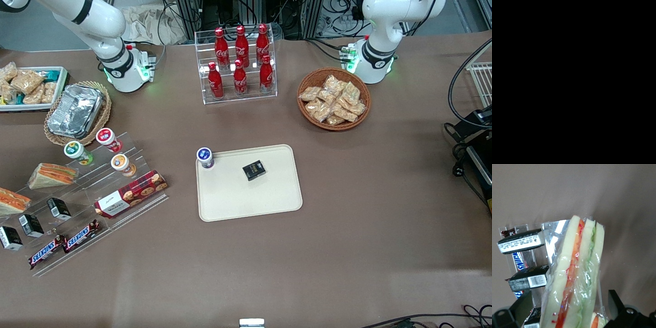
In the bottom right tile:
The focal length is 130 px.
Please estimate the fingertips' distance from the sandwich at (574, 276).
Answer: About 2.5 centimetres from the sandwich at (574, 276).
